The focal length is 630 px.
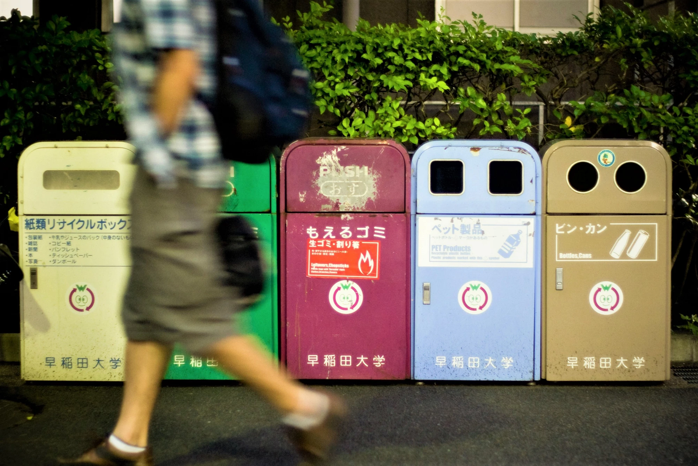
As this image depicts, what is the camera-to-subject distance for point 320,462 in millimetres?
1990

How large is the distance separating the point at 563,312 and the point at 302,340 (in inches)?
60.7

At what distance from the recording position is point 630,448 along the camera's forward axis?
2.82 m

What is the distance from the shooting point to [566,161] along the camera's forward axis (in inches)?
143

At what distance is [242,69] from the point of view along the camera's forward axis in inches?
71.6

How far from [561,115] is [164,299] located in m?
3.70

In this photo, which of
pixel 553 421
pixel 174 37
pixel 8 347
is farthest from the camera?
pixel 8 347

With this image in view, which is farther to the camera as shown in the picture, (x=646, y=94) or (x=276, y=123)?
(x=646, y=94)

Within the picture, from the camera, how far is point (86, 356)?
144 inches

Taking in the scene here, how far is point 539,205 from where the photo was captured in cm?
364

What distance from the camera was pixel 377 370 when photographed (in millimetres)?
3713

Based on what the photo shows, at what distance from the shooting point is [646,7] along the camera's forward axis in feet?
21.1

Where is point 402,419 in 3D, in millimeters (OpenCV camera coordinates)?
(271, 942, 3189)

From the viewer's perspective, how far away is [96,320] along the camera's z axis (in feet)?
12.0

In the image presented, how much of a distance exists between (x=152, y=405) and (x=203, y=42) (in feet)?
3.66

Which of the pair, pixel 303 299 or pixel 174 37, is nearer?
pixel 174 37

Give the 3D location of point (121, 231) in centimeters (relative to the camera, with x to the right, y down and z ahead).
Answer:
(-130, -1, 361)

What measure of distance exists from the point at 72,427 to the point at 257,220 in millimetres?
1413

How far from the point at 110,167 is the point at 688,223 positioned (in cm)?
402

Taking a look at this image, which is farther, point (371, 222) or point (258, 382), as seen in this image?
point (371, 222)

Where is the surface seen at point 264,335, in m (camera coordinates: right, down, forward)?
(-0.50, 0.60, 3.68)

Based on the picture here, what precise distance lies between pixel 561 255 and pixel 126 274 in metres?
2.52

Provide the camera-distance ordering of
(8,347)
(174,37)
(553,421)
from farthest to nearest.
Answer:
1. (8,347)
2. (553,421)
3. (174,37)
